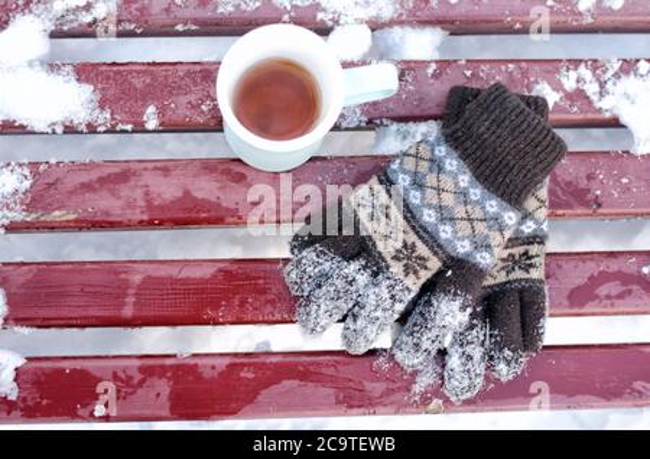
**Question:** Quick check: width of the white mug? Use meters.
**Answer:** 0.086 metres wide.

**Question:** In the actual world, the knitted glove @ (500,289) is how far from the white mug @ (324,77)? Use meters.
**Answer:** It's about 0.184 metres.

